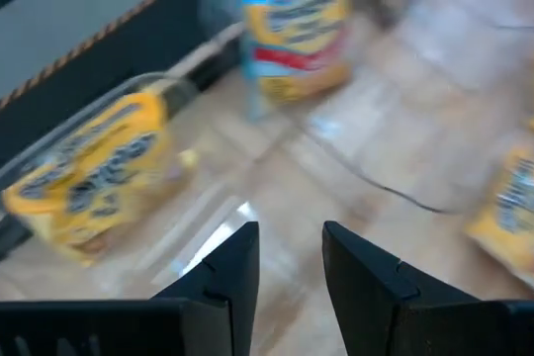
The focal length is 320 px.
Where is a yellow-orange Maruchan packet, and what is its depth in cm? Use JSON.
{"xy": [114, 169], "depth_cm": 21.7}
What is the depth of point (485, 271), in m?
0.320
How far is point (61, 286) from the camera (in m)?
0.276
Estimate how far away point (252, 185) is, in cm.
32.5
